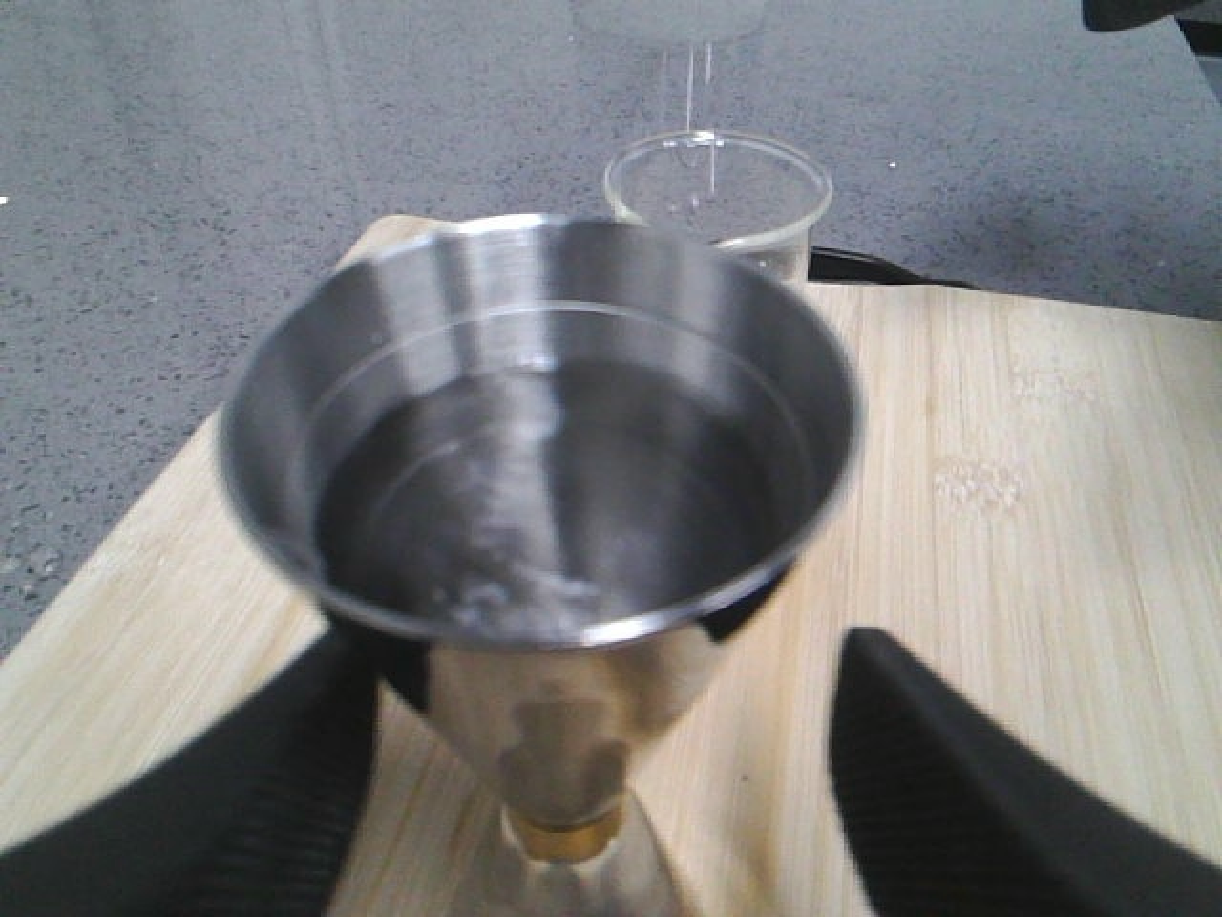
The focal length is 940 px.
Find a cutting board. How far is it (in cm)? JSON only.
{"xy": [1024, 526], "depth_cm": 21.2}
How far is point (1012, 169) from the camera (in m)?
0.377
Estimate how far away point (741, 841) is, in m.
0.159
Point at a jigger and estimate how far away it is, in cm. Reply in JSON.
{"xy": [541, 447], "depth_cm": 10.6}
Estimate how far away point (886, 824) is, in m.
0.097
